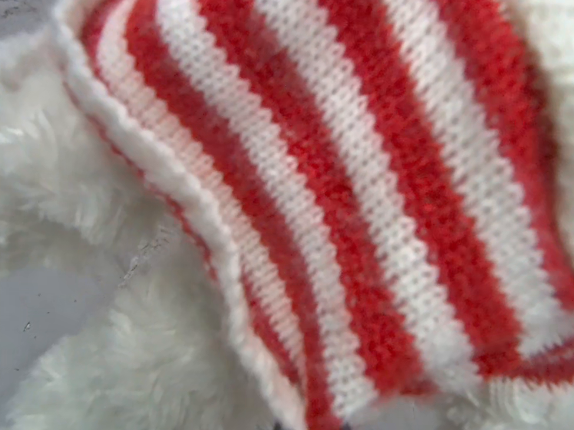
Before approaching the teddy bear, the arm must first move 3.2 cm to the right and 7.3 cm up.
